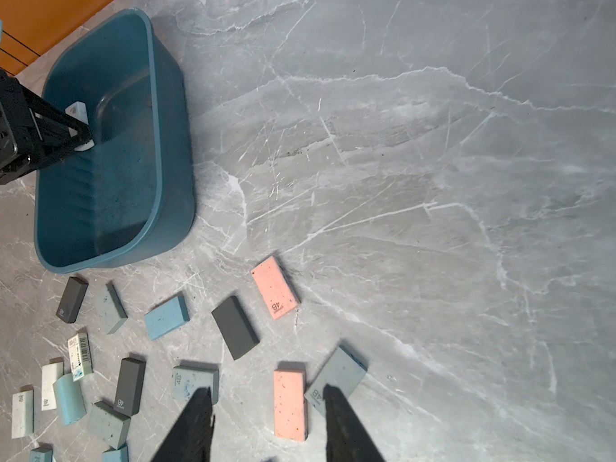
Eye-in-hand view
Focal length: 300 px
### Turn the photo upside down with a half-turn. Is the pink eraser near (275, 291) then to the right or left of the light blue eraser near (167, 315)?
Left.

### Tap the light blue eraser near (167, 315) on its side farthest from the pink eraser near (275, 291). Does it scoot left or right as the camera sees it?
Right.

